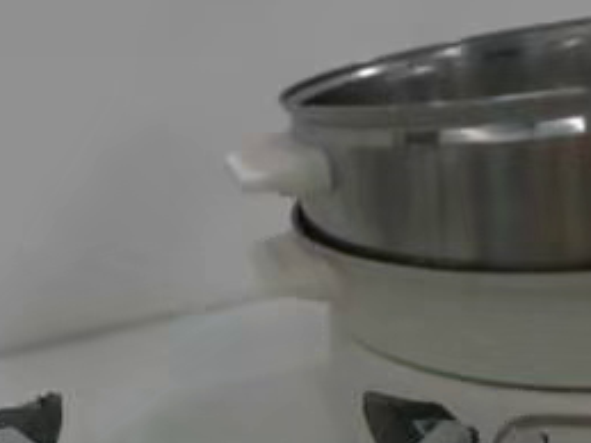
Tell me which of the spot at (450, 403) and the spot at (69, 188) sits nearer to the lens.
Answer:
spot at (450, 403)
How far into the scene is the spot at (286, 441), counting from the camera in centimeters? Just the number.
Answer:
49.2
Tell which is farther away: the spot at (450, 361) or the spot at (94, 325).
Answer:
spot at (94, 325)
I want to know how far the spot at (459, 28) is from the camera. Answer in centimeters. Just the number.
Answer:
72.9
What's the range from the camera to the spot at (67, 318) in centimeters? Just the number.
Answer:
69.5
